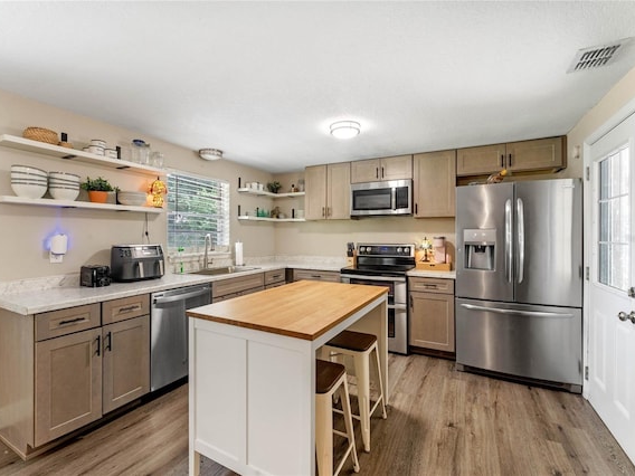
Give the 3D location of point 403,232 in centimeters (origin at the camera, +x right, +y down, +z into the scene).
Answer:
(114, -7, 435)

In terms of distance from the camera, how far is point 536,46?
1.77 metres

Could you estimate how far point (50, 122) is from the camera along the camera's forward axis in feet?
7.96

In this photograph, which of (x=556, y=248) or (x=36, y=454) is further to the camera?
(x=556, y=248)

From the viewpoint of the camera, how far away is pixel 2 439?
2.02m

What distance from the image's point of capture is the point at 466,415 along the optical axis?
245cm

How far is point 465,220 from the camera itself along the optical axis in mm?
3283

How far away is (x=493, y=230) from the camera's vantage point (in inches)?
124

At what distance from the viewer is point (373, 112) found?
2660mm

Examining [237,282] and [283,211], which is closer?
[237,282]

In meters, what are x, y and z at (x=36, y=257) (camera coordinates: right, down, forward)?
(-2.12, 0.15, 2.34)

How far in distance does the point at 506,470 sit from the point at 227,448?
1.58 m

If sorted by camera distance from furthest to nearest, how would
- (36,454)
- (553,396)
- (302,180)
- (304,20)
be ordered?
(302,180) > (553,396) > (36,454) > (304,20)

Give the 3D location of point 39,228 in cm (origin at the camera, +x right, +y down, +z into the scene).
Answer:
(-212, -7, 236)

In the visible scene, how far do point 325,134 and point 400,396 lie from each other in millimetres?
2495

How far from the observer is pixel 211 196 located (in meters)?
4.07

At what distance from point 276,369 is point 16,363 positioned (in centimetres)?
176

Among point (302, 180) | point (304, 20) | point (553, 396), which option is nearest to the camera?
point (304, 20)

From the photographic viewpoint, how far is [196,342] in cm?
174

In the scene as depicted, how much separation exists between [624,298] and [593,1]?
1747 millimetres

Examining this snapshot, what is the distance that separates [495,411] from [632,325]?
109 centimetres

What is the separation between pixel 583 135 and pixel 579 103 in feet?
1.48

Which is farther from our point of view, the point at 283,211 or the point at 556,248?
the point at 283,211
